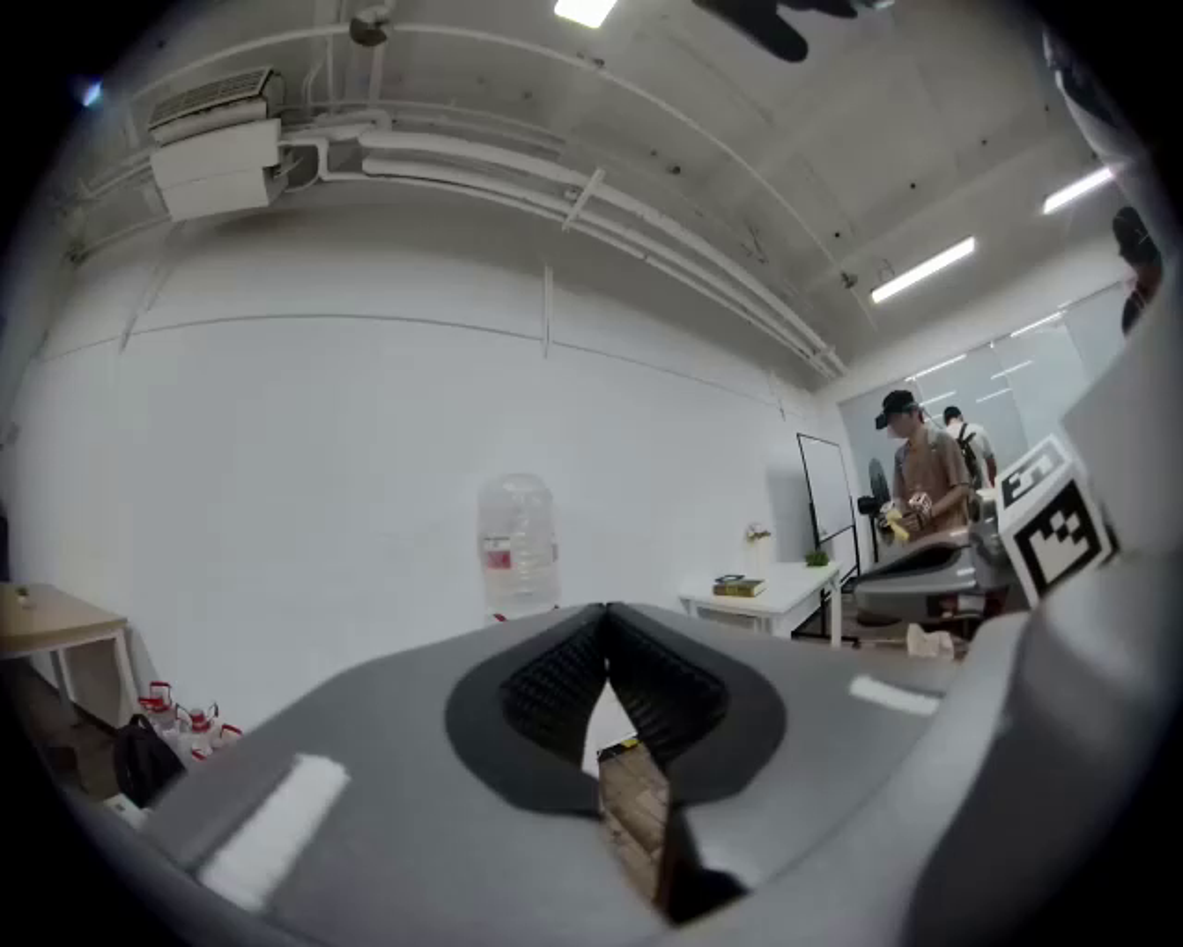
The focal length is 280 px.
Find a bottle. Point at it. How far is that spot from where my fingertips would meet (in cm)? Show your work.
Where the fingertips would meet: at (614, 598), depth: about 11.0 cm
Bottle: at (514, 507), depth: about 84.8 cm
Forward = object depth - fingertip depth = 84.8 - 11.0 = 73.8 cm
Right of the fingertips: about -26.1 cm
Down from the fingertips: about 6.3 cm
Straight-line distance = sqrt(forward^2 + right^2 + down^2) = sqrt(73.8^2 + (-26.1)^2 + 6.3^2) = 78.5 cm
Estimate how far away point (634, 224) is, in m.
1.283
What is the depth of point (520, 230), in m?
1.486
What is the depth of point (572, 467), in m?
1.267
